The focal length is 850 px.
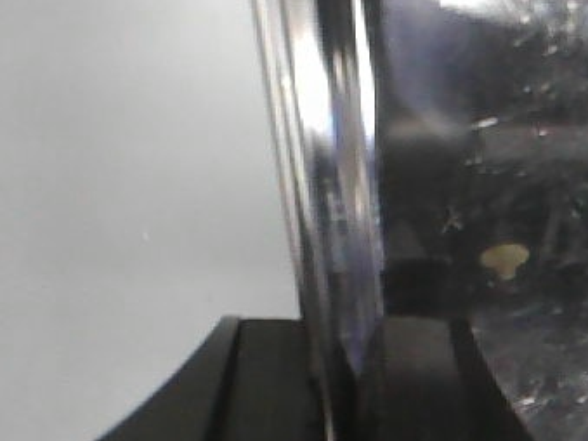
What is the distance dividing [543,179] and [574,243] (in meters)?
0.017

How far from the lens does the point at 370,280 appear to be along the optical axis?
0.146m

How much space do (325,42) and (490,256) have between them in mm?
52

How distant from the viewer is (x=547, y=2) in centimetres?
14.9

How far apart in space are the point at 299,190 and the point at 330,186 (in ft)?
0.106

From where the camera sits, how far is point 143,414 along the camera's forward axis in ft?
0.312

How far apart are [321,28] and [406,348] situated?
0.056 meters

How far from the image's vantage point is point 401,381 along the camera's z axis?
0.102 metres

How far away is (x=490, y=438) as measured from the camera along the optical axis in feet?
0.307

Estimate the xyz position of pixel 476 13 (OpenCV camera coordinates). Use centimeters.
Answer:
(3.2, -3.6, 14.8)

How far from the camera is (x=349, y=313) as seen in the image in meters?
0.125

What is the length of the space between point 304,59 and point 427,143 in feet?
0.088

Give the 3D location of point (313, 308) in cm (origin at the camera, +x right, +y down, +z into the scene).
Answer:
(0.3, 1.3, 12.4)

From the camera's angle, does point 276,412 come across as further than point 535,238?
No

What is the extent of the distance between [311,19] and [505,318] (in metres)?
0.068

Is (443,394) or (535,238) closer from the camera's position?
(443,394)

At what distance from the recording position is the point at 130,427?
3.61 inches

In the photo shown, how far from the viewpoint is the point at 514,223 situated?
15.8 cm

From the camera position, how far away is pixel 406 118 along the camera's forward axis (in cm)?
14.9

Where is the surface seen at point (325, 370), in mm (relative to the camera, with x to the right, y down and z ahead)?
(4, 20, 112)

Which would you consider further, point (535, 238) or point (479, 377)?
point (535, 238)
